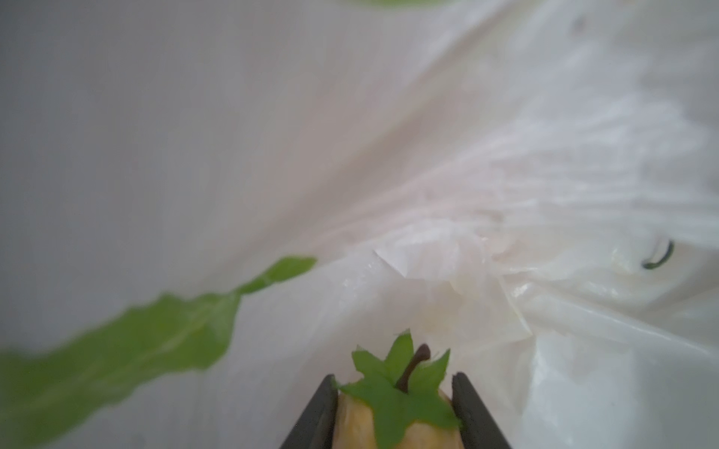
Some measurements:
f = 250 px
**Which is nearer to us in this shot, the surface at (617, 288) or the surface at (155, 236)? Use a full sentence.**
Weighing the surface at (617, 288) against the surface at (155, 236) for camera distance, the nearer is the surface at (617, 288).

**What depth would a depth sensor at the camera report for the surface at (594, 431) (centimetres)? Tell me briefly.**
The surface at (594, 431) is at a depth of 10.2 cm.

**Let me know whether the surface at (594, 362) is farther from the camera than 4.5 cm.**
yes

